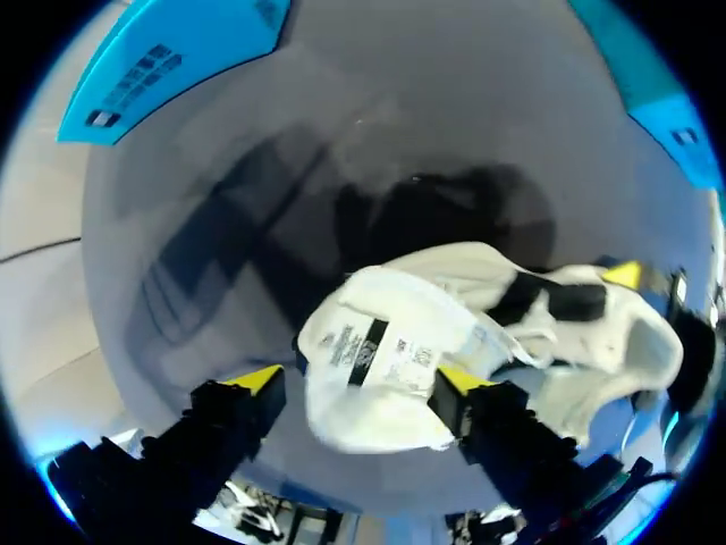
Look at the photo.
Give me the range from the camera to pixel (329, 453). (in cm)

23.0 centimetres

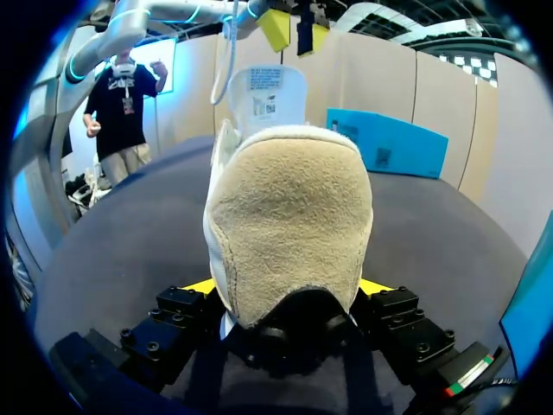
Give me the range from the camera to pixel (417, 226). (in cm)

21.6 centimetres

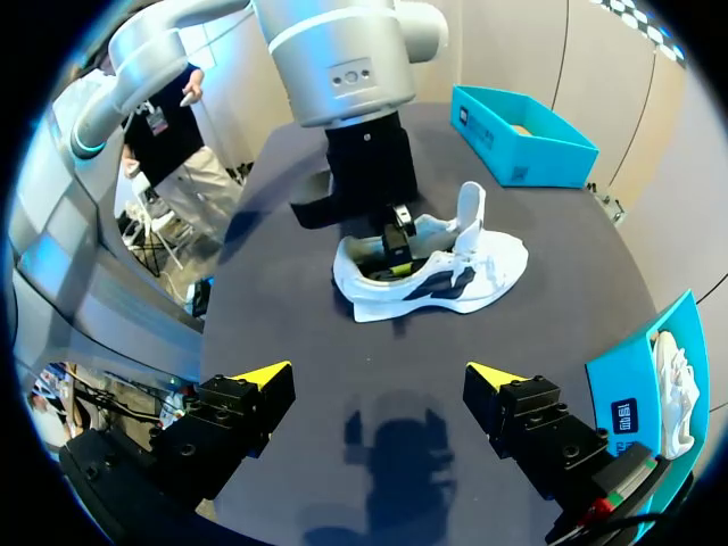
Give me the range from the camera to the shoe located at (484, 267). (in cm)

30.0 centimetres

